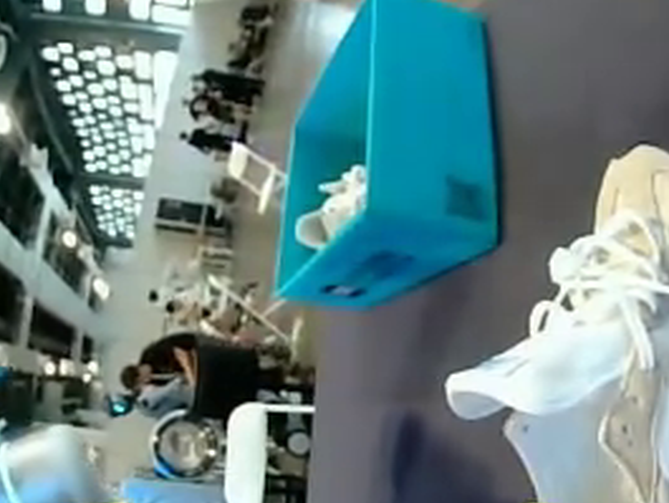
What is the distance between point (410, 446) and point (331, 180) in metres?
0.455

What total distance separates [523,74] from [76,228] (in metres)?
8.062

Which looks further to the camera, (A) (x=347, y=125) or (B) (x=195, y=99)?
(B) (x=195, y=99)

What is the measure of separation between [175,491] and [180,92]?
581.5 centimetres

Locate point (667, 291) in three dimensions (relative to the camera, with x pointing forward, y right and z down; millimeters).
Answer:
(221, 161, 15)

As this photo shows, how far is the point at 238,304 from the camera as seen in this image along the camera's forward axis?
495.3 centimetres

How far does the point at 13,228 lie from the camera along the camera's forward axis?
22.916 feet

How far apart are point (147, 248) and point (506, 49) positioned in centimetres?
739.7

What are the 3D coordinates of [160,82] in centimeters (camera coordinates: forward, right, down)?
(734.7, -255.2, -256.9)

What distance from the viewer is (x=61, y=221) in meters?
7.357

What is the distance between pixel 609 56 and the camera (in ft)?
1.235

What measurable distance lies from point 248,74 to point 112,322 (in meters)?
4.038

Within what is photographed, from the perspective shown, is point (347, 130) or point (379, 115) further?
point (347, 130)

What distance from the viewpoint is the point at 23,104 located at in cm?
692.7

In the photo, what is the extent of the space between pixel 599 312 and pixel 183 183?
7537 millimetres

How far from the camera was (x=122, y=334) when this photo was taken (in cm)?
718.0

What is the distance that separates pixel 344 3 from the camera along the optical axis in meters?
4.532

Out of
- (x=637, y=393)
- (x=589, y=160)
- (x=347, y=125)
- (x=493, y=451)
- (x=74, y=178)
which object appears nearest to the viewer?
(x=637, y=393)

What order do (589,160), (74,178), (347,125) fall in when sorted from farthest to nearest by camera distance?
1. (74,178)
2. (347,125)
3. (589,160)

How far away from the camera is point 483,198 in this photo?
0.506 m

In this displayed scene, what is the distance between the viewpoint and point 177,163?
7335 mm

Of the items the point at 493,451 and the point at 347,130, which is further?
the point at 347,130

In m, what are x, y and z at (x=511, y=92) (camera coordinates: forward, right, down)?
(0.516, 0.182, -0.169)
